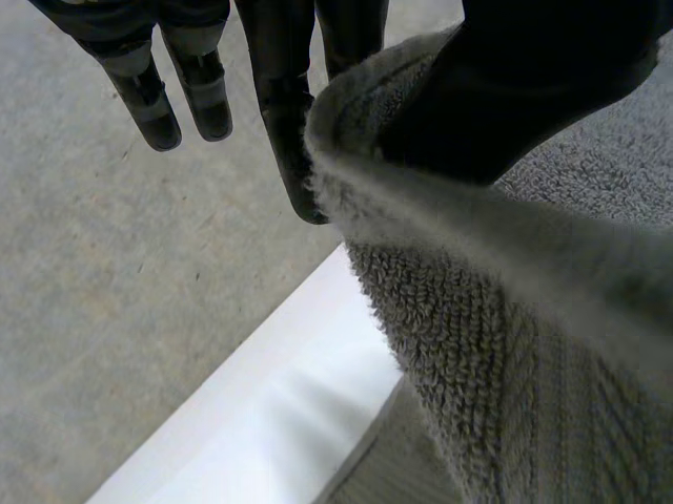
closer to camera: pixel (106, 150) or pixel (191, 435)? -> pixel (191, 435)
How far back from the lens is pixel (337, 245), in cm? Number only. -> 58.9
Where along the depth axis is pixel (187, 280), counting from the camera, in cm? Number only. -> 50.1
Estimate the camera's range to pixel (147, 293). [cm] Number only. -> 48.2
